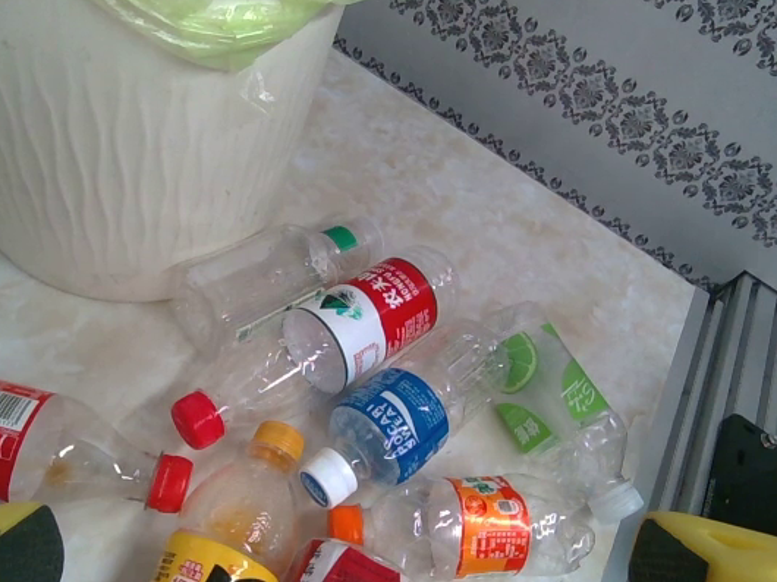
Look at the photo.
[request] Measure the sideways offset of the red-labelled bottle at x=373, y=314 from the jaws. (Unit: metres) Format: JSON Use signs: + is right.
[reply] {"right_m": 0.018}
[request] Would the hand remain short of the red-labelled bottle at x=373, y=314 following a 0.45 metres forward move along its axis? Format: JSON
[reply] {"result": false}
